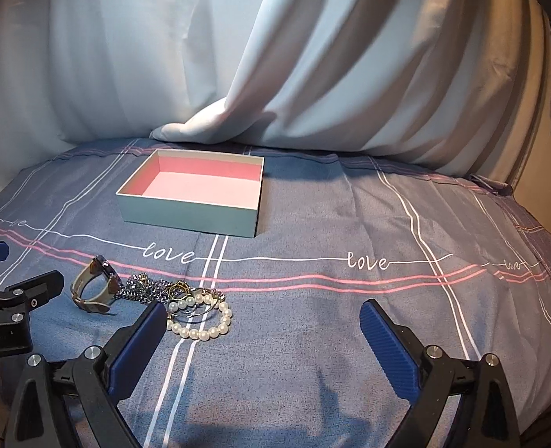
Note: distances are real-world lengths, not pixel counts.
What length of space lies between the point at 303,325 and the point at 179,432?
0.491 feet

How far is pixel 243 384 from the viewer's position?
16.0 cm

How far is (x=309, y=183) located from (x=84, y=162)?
0.546 meters

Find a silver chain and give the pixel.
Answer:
(146, 289)

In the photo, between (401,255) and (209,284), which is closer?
(209,284)

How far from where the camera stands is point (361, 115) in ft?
1.381

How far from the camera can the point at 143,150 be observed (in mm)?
509

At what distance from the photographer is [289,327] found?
212 mm

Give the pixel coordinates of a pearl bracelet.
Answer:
[204, 323]

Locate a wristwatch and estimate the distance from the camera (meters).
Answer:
[96,287], 0.211 meters

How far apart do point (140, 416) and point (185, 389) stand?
1.83 inches

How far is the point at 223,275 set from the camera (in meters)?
0.266

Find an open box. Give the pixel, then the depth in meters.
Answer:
[189,219], 0.305 meters

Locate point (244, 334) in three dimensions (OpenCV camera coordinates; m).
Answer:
(-0.027, 0.101, 0.202)

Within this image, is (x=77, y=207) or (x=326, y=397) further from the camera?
(x=77, y=207)

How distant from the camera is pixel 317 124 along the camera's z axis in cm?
43.2

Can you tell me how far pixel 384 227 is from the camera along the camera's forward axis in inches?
14.00

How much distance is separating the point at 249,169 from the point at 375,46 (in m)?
0.339

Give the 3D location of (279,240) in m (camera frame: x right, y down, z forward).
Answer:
(0.005, 0.021, 0.317)

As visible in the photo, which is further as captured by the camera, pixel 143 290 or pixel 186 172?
pixel 186 172

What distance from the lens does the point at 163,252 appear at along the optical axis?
27.5 centimetres
